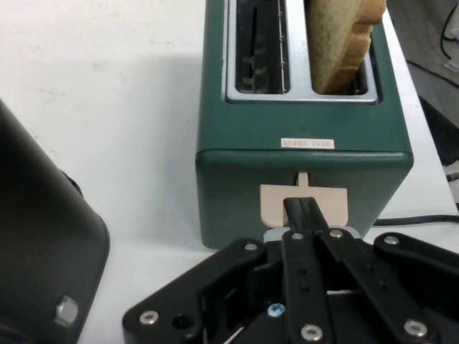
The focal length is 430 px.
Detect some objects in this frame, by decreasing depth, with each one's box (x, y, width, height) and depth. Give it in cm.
bread slice: [306, 0, 80, 95]; 28.5 cm
green toaster: [196, 0, 217, 248]; 25.5 cm

